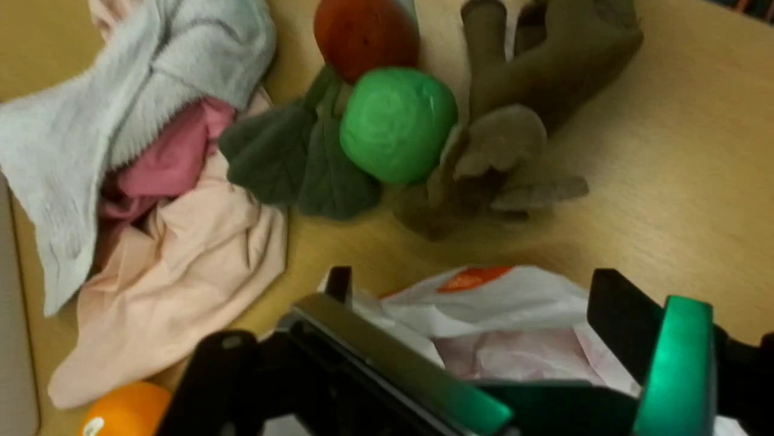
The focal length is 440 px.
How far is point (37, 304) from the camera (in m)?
0.417
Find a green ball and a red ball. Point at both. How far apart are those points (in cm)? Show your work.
Green ball: at (399, 122), depth ≈ 27.5 cm
Red ball: at (366, 31), depth ≈ 30.9 cm
Difference across the image ≈ 7.4 cm
Depth difference = 30.9 − 27.5 = 3.4 cm
Distance = √(difference across the image² + depth difference²) = √(7.4² + 3.4²) = 8.1 cm
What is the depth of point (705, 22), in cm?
31.1
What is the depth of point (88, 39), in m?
0.447
